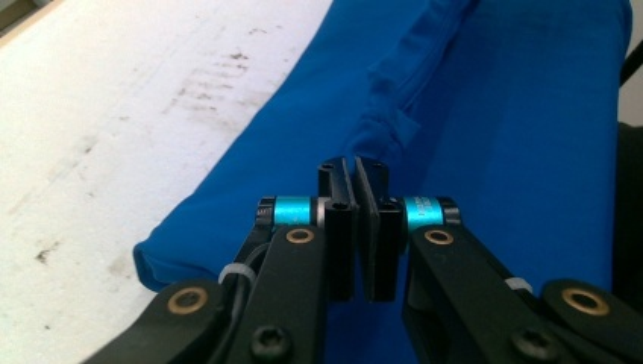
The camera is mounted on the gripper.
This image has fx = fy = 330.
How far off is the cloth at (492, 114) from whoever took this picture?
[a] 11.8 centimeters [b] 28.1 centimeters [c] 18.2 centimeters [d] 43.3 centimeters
c
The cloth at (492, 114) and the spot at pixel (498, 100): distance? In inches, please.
0.5 inches
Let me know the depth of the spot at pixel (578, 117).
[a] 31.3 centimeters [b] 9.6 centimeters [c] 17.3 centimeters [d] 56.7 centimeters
c
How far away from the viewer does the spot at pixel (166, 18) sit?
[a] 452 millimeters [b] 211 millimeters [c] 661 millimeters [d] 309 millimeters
d
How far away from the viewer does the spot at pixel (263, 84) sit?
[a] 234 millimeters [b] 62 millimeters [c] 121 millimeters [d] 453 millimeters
a
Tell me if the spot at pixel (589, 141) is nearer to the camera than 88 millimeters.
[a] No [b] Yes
a
